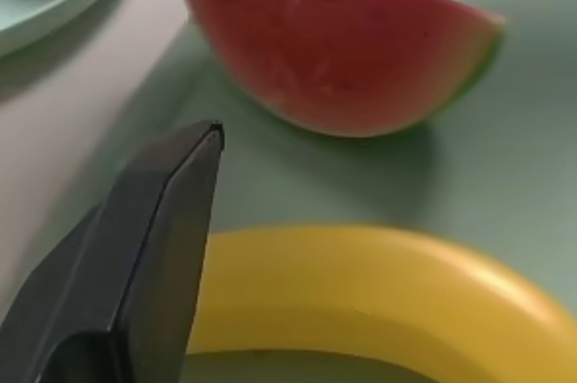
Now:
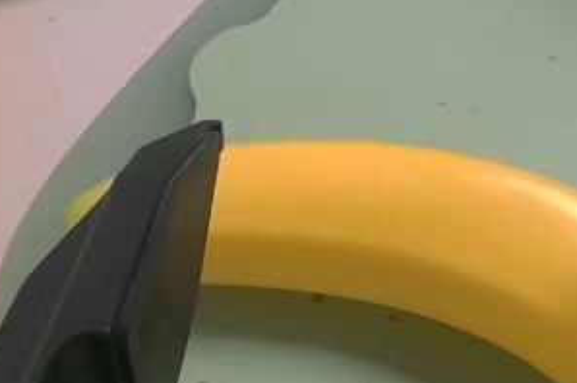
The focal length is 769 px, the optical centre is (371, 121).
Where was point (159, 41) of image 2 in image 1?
[81, 158]
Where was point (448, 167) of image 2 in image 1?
[349, 237]
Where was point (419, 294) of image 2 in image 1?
[339, 338]
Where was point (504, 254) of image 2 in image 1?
[399, 296]
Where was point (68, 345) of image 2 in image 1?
on the gripper
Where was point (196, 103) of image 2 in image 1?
hidden
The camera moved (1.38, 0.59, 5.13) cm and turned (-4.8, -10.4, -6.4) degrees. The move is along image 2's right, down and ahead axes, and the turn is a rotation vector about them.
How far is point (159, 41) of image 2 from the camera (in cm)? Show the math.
Same point in image 1: (81, 158)
Lens distortion: small
With the camera's turn undone = (81, 158) rotated by (4.8, 10.4, 6.4) degrees = (233, 70)
Parallax in x = 233 - 159 = 74 px
Pixels from centre = 233 - 371 = -138 px
Depth = (focal length × move right - pixels from centre × move ahead) / parallax = (769 × 1.38 - (-138) × 5.13) / 74 = (1061.22 - (-707.94)) / 74 = 1769.16 / 74 = 23.9 cm
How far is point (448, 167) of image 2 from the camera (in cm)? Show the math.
Same point in image 1: (349, 237)
Lens distortion: small
With the camera's turn undone = (349, 237) rotated by (4.8, 10.4, 6.4) degrees = (480, 177)
Parallax in x = 480 - 448 = 32 px
Pixels from centre = 480 - 371 = 109 px
Depth = (focal length × move right - pixels from centre × move ahead) / parallax = (769 × 1.38 - 109 × 5.13) / 32 = (1061.22 - 559.17) / 32 = 502.05 / 32 = 15.7 cm
